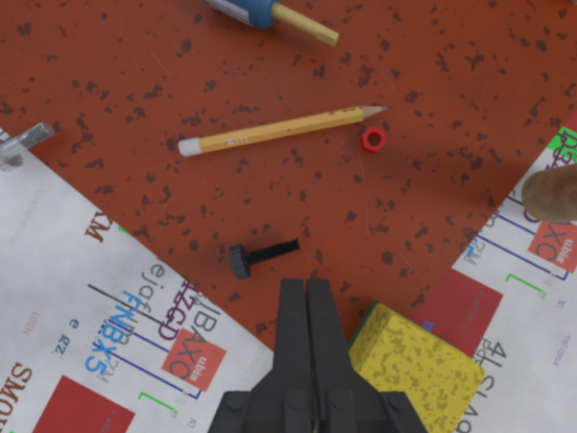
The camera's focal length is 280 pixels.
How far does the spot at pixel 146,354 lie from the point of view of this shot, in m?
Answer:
0.170 metres from the camera.
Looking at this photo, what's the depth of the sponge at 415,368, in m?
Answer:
Roughly 0.136 metres.
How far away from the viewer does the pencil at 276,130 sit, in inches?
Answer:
Estimated at 6.3 inches.
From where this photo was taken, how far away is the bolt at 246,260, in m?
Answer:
Around 0.155 metres.
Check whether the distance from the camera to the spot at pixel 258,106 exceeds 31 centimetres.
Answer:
no
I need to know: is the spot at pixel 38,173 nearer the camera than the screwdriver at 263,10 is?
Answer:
no
